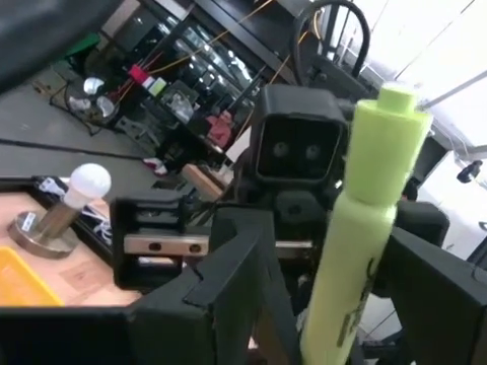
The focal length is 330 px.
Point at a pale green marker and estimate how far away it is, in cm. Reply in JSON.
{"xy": [390, 128], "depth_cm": 7.4}
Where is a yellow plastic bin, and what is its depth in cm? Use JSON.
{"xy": [4, 284], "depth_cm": 38.1}
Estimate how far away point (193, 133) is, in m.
3.909
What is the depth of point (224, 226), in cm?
15.8
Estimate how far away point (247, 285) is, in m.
0.082
